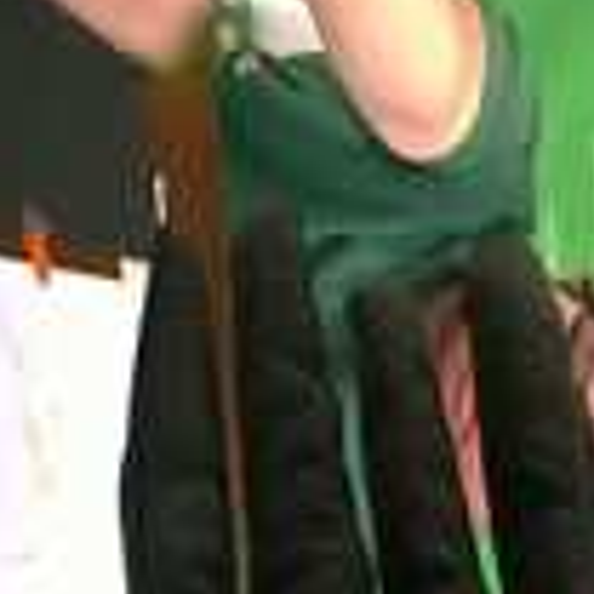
**Question:** How far is the surface at (168,111) from me, looking through this camera?
**Answer:** 17.6 inches

**Question:** What's the distance from my viewpoint to the surface at (94,271)?
**Answer:** 13.1 inches

**Question:** the depth at the surface at (77,42)?
**Answer:** 13.4 inches

**Question:** how far is it the surface at (168,111) to the surface at (77,42)
**Answer:** 4.3 inches

**Question:** Estimate the true distance between the surface at (128,94) and the surface at (88,134).
**Answer:** 2.0 inches

**Question:** Estimate the camera's range to the surface at (88,134).
**Answer:** 13.5 inches

